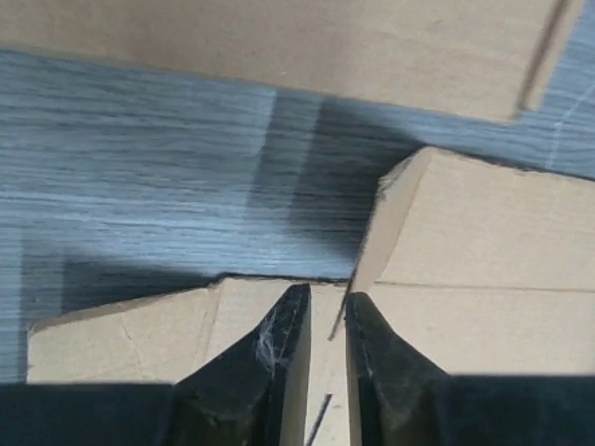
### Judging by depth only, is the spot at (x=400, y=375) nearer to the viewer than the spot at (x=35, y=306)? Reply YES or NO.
YES

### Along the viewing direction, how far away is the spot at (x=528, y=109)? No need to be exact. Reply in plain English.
Roughly 118mm from the viewpoint.

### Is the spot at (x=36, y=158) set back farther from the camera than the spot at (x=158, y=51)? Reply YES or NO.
YES

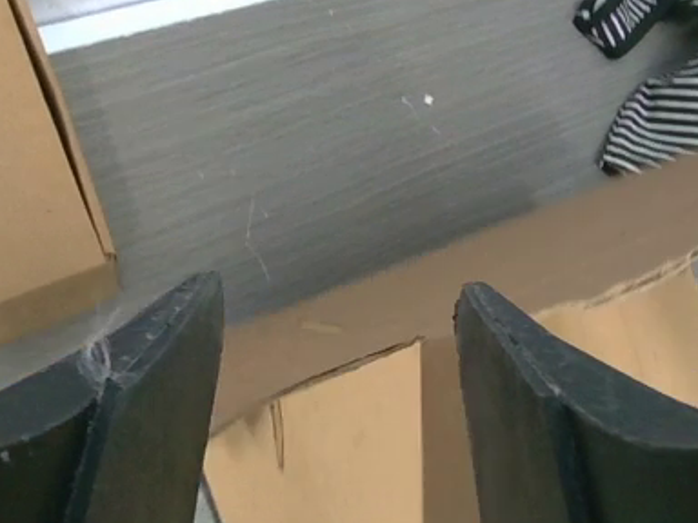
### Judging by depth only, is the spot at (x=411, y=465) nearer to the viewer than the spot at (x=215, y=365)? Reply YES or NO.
NO

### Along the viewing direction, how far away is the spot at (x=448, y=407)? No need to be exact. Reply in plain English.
Roughly 470mm from the viewpoint.

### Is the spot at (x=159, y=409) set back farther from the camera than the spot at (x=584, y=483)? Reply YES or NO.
YES

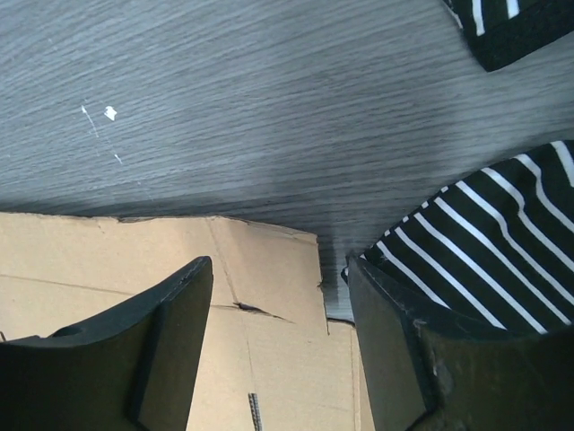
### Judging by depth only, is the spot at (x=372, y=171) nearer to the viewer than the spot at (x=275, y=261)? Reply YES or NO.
YES

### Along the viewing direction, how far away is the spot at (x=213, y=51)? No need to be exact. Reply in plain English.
Roughly 156mm from the viewpoint.

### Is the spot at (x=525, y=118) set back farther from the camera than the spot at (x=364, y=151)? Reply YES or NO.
NO

